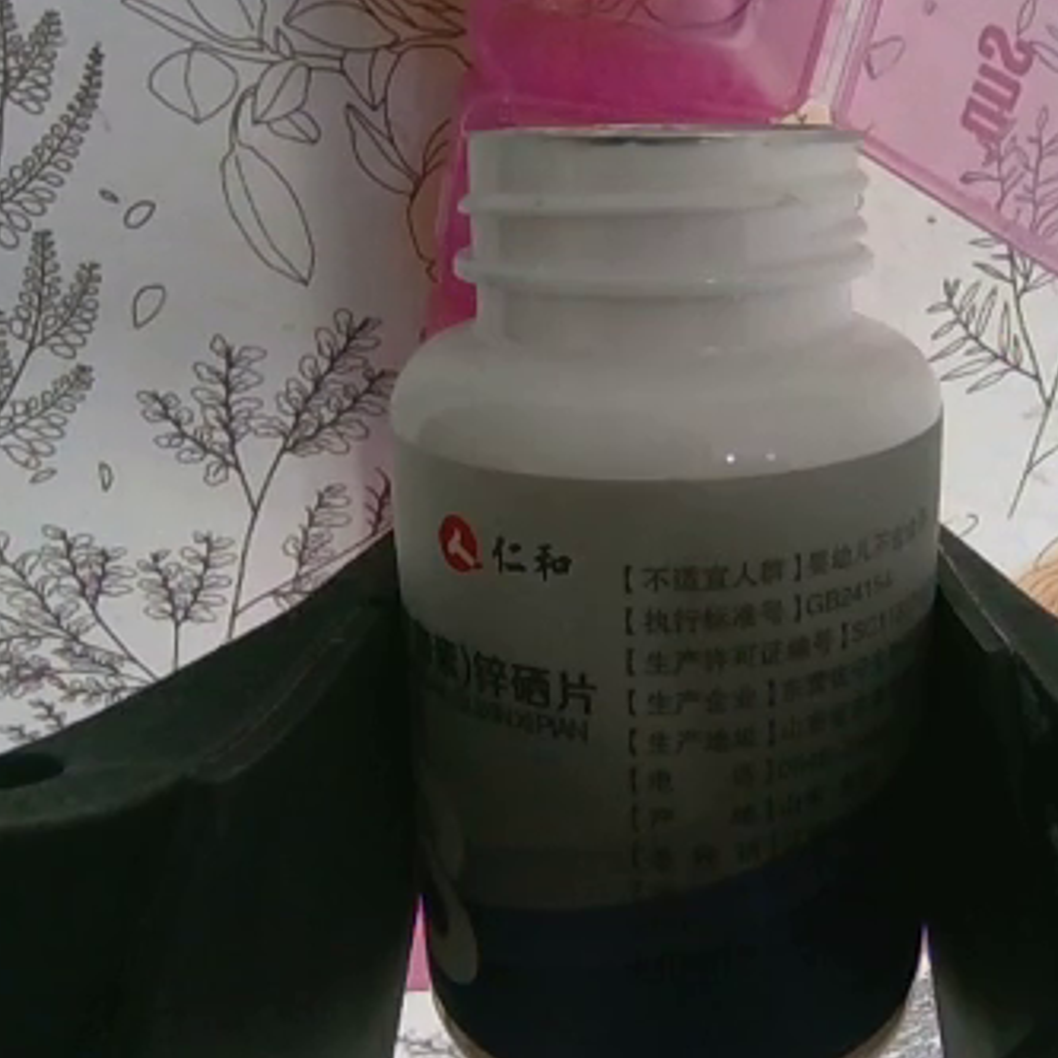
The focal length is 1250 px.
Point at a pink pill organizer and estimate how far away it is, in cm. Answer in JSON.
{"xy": [1015, 81], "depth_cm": 12.1}
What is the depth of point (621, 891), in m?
0.100
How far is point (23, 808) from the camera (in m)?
0.060
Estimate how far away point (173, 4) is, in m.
0.141
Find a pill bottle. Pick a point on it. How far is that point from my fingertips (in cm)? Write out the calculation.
Where the fingertips would meet: at (675, 534), depth ≈ 14.9 cm
Pill bottle: at (668, 462), depth ≈ 9.2 cm
Ahead = object depth − fingertip depth = 9.2 − 14.9 = -5.7 cm
Right of the fingertips ≈ 0.0 cm
Down from the fingertips ≈ -1.3 cm
Total distance = √(ahead² + right² + down²) = √((-5.7)² + 0.0² + (-1.3)²) = 5.8 cm
